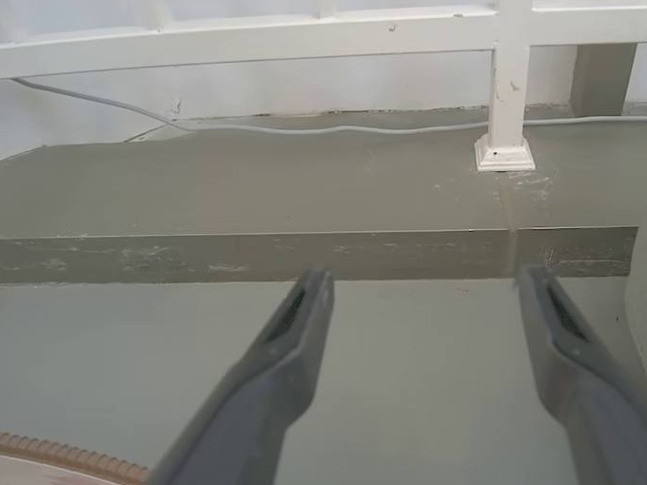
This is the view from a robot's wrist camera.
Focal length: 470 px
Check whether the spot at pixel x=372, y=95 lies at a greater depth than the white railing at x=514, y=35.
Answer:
Yes
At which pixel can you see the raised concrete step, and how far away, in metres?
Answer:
x=218, y=253, 0.565 m
